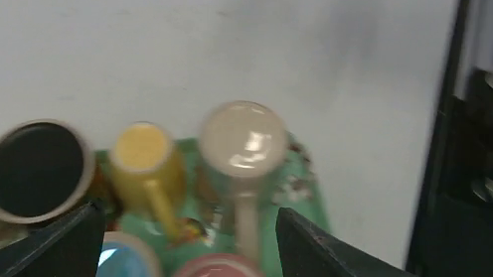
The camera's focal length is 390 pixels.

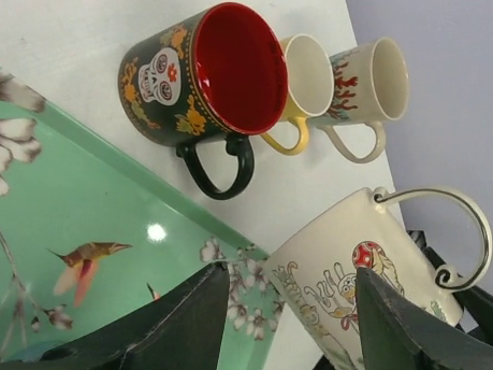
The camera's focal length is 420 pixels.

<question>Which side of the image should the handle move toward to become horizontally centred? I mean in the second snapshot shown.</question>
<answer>Left.</answer>
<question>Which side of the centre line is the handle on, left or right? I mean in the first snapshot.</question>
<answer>Left.</answer>
